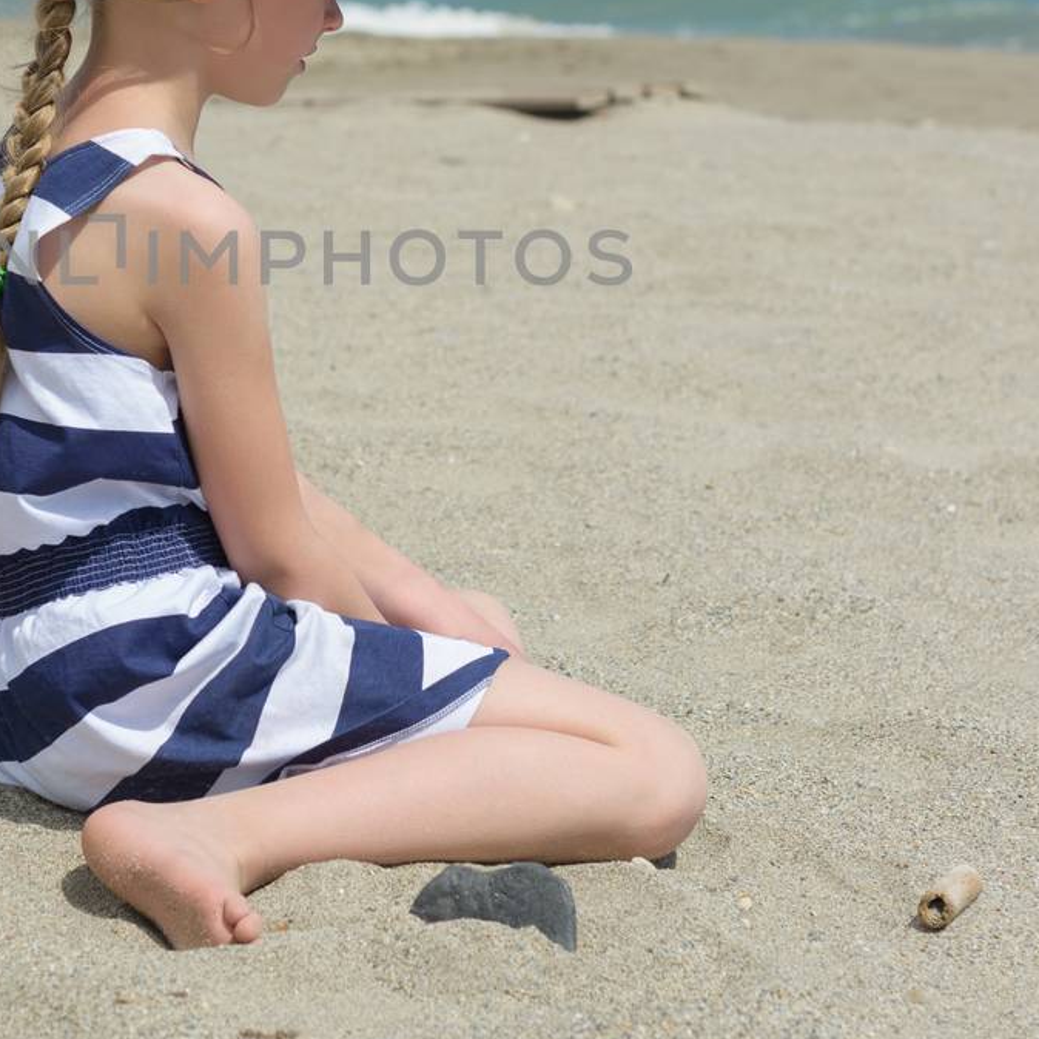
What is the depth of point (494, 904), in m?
2.123
